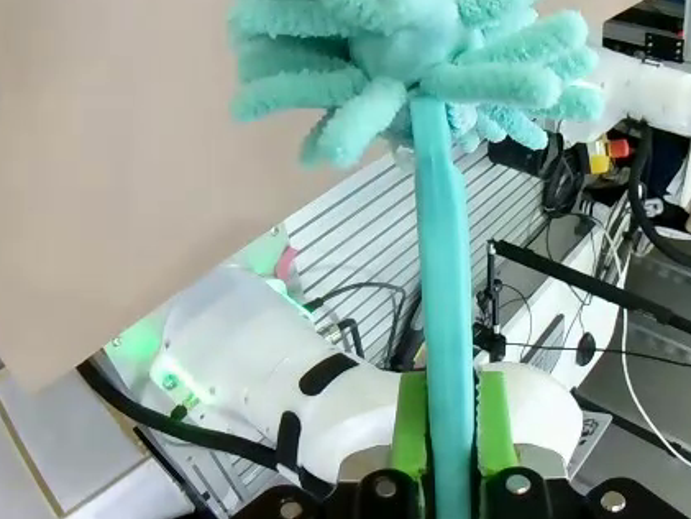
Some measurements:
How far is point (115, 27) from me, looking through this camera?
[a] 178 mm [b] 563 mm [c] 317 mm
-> c
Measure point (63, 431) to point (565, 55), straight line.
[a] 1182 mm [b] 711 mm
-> a
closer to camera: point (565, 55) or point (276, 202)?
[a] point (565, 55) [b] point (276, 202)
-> a
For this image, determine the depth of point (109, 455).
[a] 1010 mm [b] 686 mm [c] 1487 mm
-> a
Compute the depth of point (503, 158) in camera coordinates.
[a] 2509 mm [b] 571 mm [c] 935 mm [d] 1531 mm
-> c
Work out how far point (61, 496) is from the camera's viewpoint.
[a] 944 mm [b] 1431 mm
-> a
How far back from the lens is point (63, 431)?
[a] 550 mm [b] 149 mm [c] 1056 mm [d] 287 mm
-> c
